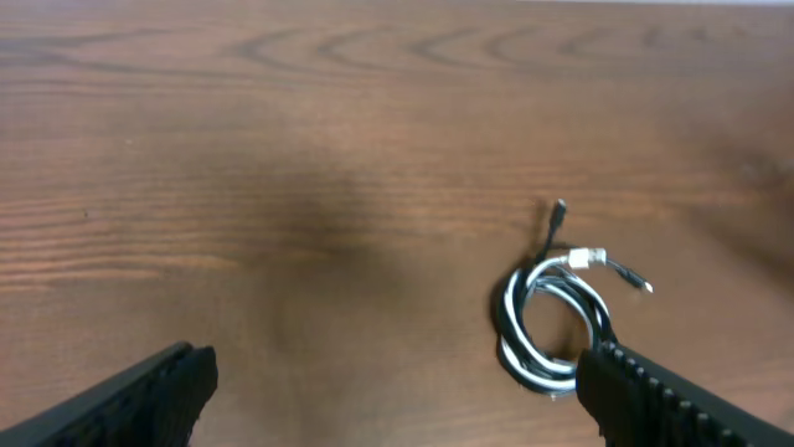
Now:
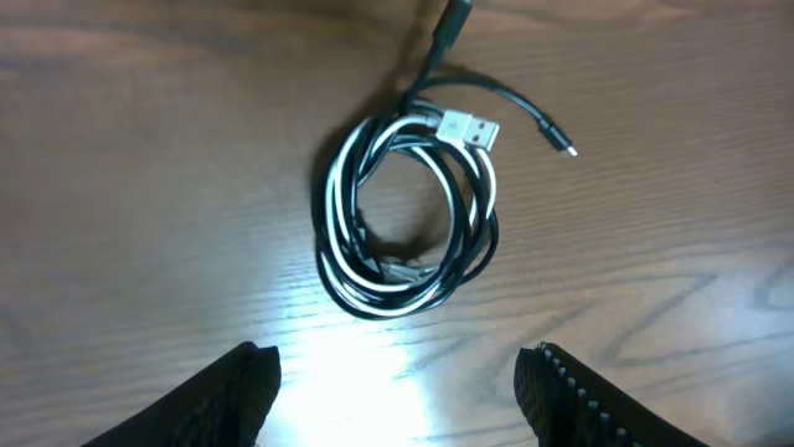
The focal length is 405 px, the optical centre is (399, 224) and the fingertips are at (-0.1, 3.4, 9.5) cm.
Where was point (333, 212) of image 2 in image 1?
[513, 315]
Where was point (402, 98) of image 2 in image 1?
[537, 257]
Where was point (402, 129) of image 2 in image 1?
[544, 270]
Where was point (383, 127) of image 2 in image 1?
[532, 268]
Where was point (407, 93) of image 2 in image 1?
[540, 255]
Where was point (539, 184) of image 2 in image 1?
[634, 312]
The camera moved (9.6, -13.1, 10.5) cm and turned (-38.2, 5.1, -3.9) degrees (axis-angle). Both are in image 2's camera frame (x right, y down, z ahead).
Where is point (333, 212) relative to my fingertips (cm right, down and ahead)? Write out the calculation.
Match in image 1: (513, 315)
Lens distortion: small
With the camera's turn undone = (513, 315) rotated by (38.2, -5.1, 3.9) degrees = (484, 39)
Shift in y = 39 − 212 = -173 px
Pixels from centre = 39 − 224 = -185 px
Depth = (focal length × move down − pixels from centre × move ahead) ÷ shift = (405 × (-13.1) − (-185) × 10.5) ÷ (-173) = (-5305.5 − (-1942.5)) ÷ (-173) = -3363 ÷ (-173) = 19.4 cm
Right of the camera = (x − centre x) × depth ÷ focal length = (333 − 399) × 19.4 ÷ 405 = -3.2 cm
Down from the camera = (y − centre y) × depth ÷ focal length = (212 − 224) × 19.4 ÷ 405 = -0.6 cm
Offset = (right, down, depth) − fingertips = (-3.2, -0.6, 19.4) − (-0.1, 3.4, 9.5) = (-3.1, -4.0, 9.9) cm
Would closing now pinch that exact spot? no
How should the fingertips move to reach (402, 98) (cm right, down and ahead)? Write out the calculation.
Match in image 1: (537, 257)
Lens distortion: small
With the camera's turn undone = (537, 257) rotated by (38.2, -5.1, 3.9) degrees = (525, -30)
Shift in y = -30 − 98 = -128 px
Pixels from centre = -30 − 224 = -254 px
Depth = (focal length × move down − pixels from centre × move ahead) ÷ shift = (405 × (-13.1) − (-254) × 10.5) ÷ (-128) = (-5305.5 − (-2667)) ÷ (-128) = -2638.5 ÷ (-128) = 20.6 cm
Right of the camera = (x − centre x) × depth ÷ focal length = (402 − 399) × 20.6 ÷ 405 = 0.2 cm
Down from the camera = (y − centre y) × depth ÷ focal length = (98 − 224) × 20.6 ÷ 405 = -6.4 cm
Offset = (right, down, depth) − fingertips = (0.2, -6.4, 20.6) − (-0.1, 3.4, 9.5) = (0.3, -9.8, 11.1) cm
Would closing now pinch that exact spot? no
